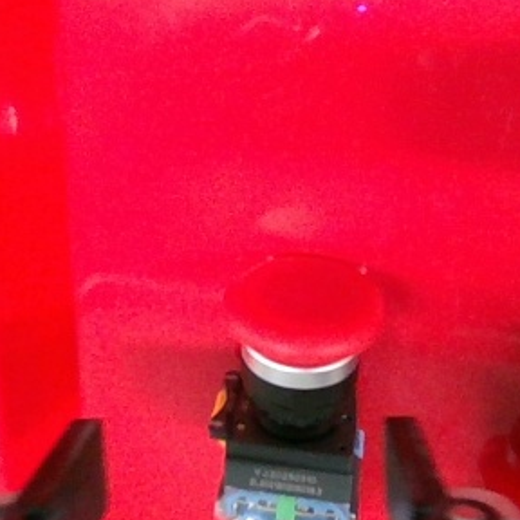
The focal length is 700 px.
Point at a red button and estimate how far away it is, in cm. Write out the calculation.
Pixel: (309, 311)
Edges: (230, 311), (381, 311)
Size in the image = 381 - 230 = 151 px
Actual size ≈ 3.6 cm
Distance = focal length * actual size / size in the image = 700 * 3.6 / 151 = 16.7 cm
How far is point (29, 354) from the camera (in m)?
0.191
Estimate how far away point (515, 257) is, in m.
0.177
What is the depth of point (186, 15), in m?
0.163
